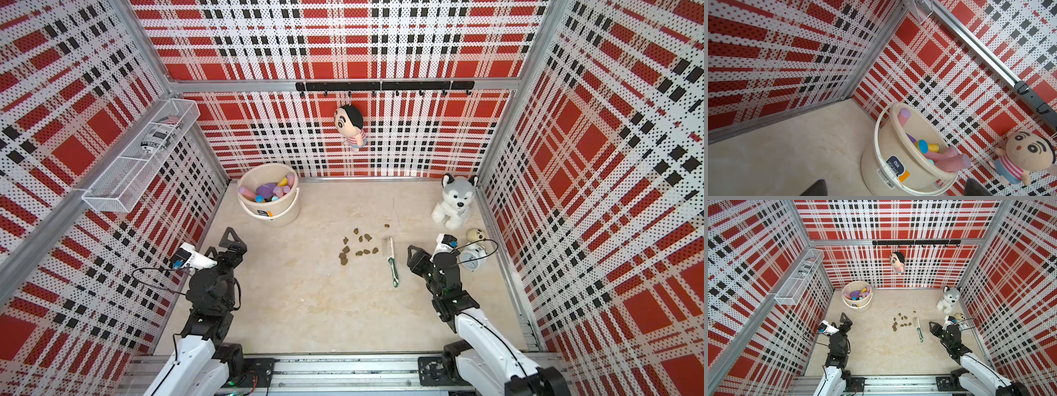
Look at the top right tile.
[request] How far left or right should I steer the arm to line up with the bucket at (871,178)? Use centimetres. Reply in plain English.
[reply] The left-right offset of the bucket at (871,178) with respect to the end effector is 5.5 centimetres left.
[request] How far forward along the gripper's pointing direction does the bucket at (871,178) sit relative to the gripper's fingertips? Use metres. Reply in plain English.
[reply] In the gripper's forward direction, the gap from the tips to the bucket at (871,178) measures 0.167 metres.
